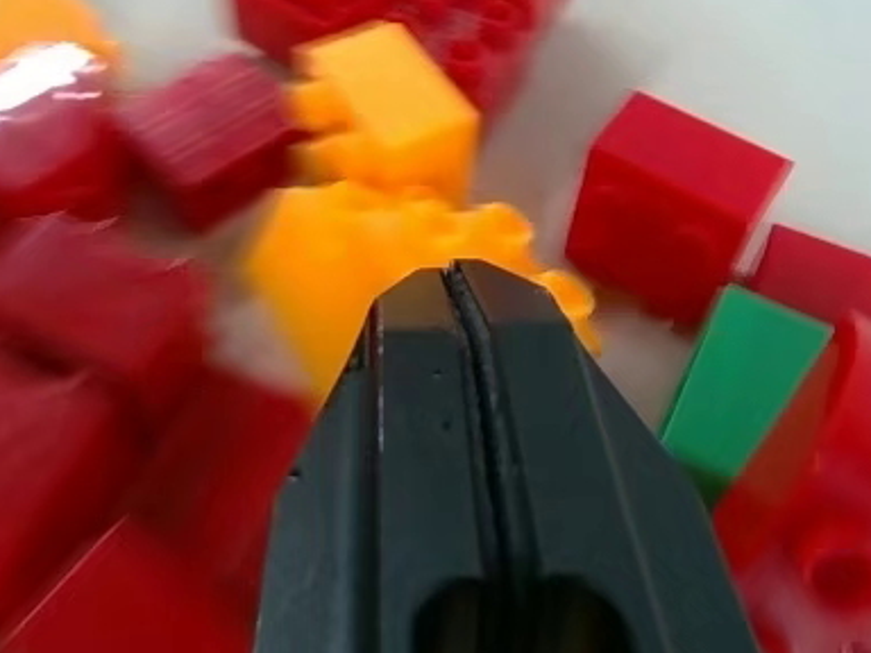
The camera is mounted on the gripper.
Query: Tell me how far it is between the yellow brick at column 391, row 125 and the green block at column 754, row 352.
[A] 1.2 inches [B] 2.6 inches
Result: B
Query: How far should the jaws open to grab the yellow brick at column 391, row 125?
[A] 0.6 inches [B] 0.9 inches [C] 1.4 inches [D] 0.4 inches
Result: C
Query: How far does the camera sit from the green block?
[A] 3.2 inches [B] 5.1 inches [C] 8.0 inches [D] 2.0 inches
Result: B
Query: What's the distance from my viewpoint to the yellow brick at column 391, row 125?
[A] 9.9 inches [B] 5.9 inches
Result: B
